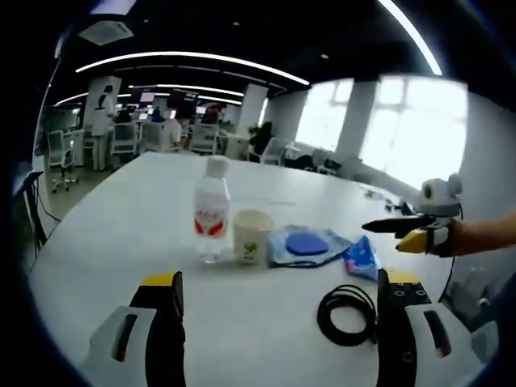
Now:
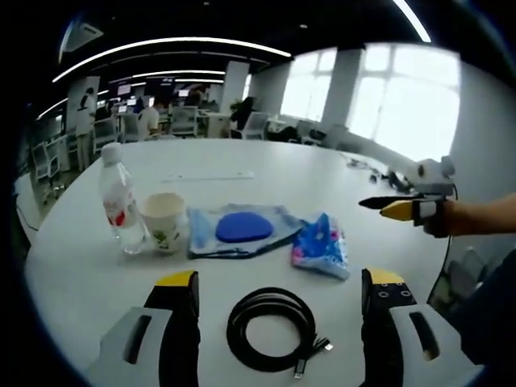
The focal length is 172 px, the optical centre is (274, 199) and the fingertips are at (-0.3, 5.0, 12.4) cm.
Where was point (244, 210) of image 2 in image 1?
[304, 231]
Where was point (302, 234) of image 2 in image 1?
[350, 250]
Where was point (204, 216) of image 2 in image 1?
[274, 233]
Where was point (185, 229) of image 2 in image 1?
[263, 243]
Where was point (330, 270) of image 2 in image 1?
[374, 275]
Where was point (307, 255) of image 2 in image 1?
[358, 265]
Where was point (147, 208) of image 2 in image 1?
[239, 222]
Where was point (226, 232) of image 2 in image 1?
[296, 247]
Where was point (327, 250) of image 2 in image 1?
[371, 261]
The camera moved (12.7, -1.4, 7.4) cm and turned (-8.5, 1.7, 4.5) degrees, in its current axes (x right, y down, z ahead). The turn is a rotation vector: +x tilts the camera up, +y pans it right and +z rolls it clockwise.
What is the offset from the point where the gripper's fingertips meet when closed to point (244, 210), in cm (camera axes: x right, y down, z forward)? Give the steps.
Match in image 1: (304, 231)
Lens distortion: small
With the camera's turn undone = (304, 231) rotated by (8.5, -1.7, -4.5) degrees = (300, 203)
Shift in x = 300 − 244 = 56 px
Pixels from centre = 300 − 274 = 26 px
Depth = (focal length × move right − pixels from centre × move ahead) / shift = (172 × 12.7 − 26 × 7.4) / 56 = (2184.4 − 192.4) / 56 = 1992 / 56 = 35.6 cm
Right of the camera = (x − centre x) × depth / focal length = (244 − 274) × 35.6 / 172 = -6.2 cm
Down from the camera = (y − centre y) × depth / focal length = (210 − 199) × 35.6 / 172 = 2.3 cm
From the fingertips = (right, down, depth) − fingertips = (-6.2, 2.3, 35.6) − (-0.3, 5.0, 12.4) = (-5.9, -2.7, 23.2) cm
Is that point where the fingertips would close? no
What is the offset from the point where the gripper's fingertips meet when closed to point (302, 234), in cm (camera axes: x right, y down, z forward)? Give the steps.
Match in image 1: (350, 250)
Lens distortion: too large to triangulate
Estimated depth ≈ 32.7 cm
Right of the camera = (x − centre x) × depth / focal length = (302 − 274) × 32.7 / 172 = 5.3 cm
Down from the camera = (y − centre y) × depth / focal length = (234 − 199) × 32.7 / 172 = 6.7 cm
From the fingertips = (right, down, depth) − fingertips = (5.3, 6.7, 32.7) − (-0.3, 5.0, 12.4) = (5.6, 1.7, 20.3) cm
Is that point where the fingertips would close? no
